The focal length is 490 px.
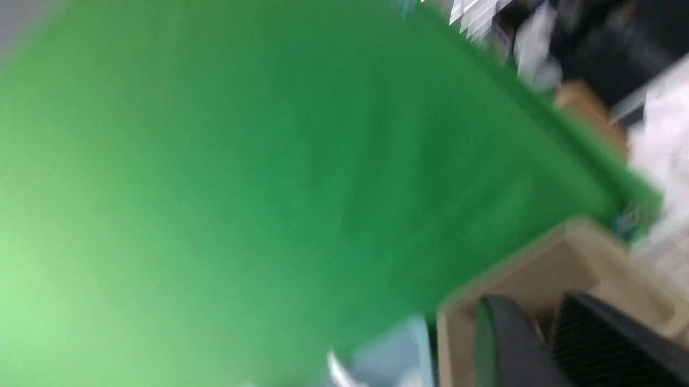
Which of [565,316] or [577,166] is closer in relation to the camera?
[565,316]

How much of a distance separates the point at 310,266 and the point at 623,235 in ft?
1.358

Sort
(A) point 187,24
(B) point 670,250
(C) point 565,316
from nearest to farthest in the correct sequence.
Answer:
(C) point 565,316
(B) point 670,250
(A) point 187,24

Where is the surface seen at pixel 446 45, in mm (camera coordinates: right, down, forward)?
(113, -193, 601)

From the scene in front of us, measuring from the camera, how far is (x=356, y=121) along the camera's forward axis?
63.6 cm

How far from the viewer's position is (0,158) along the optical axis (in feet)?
2.379

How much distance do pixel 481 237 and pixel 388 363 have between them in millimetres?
225

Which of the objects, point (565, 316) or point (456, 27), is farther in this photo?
point (456, 27)

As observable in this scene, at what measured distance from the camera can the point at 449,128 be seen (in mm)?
625

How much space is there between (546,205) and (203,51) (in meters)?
0.488

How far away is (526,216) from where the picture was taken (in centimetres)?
63.9

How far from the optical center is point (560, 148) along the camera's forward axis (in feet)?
2.019

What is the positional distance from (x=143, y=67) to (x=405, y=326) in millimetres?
502

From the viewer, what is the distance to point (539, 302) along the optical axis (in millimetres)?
625

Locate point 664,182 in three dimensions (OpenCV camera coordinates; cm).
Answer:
(41.8, -2.7, 66.1)

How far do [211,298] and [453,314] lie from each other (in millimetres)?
363

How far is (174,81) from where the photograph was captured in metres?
0.654

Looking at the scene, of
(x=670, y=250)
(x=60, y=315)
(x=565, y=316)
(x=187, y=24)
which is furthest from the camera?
(x=60, y=315)

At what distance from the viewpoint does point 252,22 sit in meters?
0.621

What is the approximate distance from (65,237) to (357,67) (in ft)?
1.678

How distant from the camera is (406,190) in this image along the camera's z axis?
2.137ft

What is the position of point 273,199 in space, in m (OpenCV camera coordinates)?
(-0.112, -0.004, 0.678)
